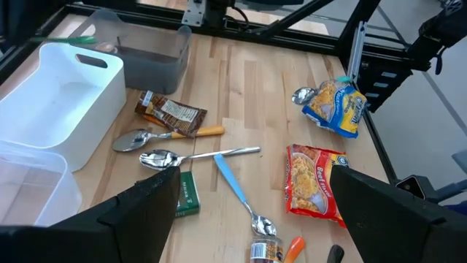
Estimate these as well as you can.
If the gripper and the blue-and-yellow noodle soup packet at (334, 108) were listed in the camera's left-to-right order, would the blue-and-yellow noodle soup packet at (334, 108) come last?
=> Yes
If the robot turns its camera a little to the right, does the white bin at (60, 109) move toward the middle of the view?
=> No
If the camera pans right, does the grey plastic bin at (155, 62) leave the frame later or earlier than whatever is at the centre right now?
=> Earlier
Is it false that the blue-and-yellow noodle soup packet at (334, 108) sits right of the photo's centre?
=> No
